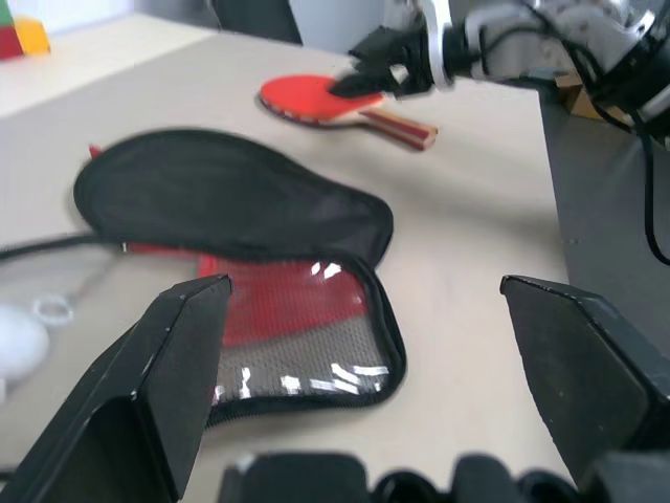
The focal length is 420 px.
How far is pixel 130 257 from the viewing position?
30.5 cm

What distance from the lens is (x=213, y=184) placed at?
1.247 ft

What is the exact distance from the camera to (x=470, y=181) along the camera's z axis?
0.44 metres

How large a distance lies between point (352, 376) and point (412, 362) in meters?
0.04

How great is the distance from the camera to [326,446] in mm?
214

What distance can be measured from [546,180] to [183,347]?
464mm

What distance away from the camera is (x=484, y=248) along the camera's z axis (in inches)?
13.82

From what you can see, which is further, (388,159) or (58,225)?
(388,159)

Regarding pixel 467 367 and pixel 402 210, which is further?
pixel 402 210

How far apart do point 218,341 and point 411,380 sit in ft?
0.59

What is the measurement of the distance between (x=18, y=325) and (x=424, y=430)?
23.9 centimetres

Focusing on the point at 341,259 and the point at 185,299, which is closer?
the point at 185,299

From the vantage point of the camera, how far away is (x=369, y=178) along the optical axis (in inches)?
16.85

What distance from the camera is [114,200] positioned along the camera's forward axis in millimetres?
347

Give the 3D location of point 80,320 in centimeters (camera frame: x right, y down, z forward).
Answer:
(-16.1, 4.2, 25.9)

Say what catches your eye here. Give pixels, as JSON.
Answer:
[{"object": "table tennis paddle", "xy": [335, 102]}]

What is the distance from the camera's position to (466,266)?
33.2 cm

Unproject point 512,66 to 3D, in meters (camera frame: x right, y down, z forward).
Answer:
(0.143, -0.151, 0.331)
